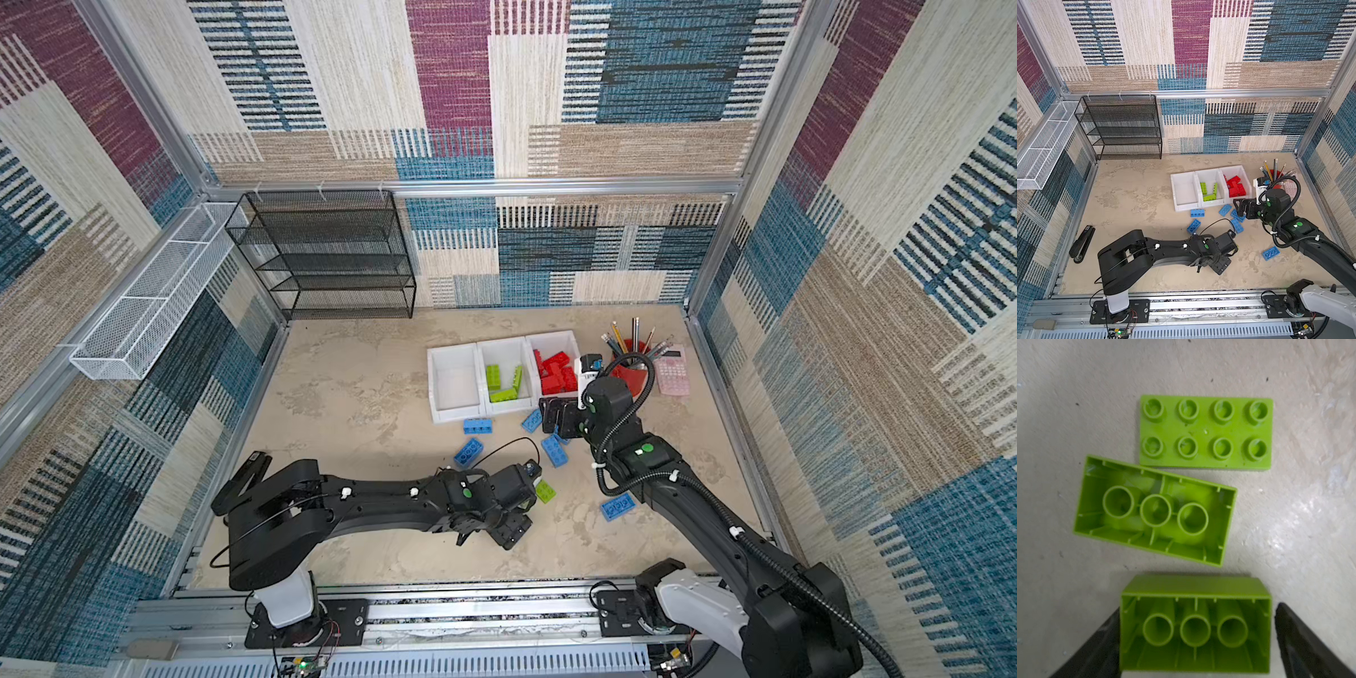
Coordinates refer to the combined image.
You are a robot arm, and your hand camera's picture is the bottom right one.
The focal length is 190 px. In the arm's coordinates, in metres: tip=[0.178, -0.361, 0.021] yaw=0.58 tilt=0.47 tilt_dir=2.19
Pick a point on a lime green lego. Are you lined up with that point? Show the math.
Lime green lego: at (1195, 633)
Where the gripper would land: (1201, 612)
Gap right in the image ~ -0.002 m
Gap up in the image ~ -0.003 m
Image right, in the arm's axes = (cos(yaw), sin(yaw)) = (cos(0.58), sin(0.58)) = (0.836, 0.548)
Image up, in the arm's axes = (-sin(yaw), cos(yaw)) = (-0.548, 0.836)
Move = gap right * image right + gap up * image up = -0.002 * (0.836, 0.548) + (-0.003) * (-0.548, 0.836) = (0.000, -0.004) m
Goal = tip + move = (0.178, -0.361) + (0.000, -0.004) = (0.178, -0.365) m
Distance to move = sqrt(0.000**2 + (-0.004)**2) = 0.004 m
Lined up (within 0.02 m)? 0.004 < 0.02, so yes
